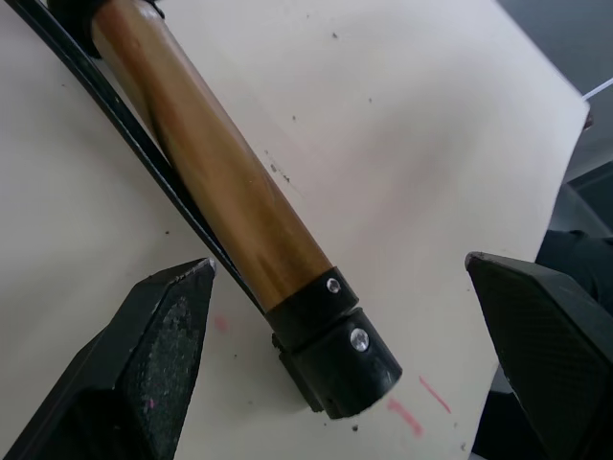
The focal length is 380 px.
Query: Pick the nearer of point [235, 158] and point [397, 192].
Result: Point [235, 158]
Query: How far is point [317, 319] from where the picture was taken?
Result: 115 mm
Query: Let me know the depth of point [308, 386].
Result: 119 mm
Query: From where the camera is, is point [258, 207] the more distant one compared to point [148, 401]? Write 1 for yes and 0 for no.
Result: 1
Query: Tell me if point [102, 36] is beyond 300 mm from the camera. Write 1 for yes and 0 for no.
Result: 0
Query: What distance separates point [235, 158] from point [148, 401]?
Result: 80 mm
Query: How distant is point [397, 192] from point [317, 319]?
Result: 117 mm
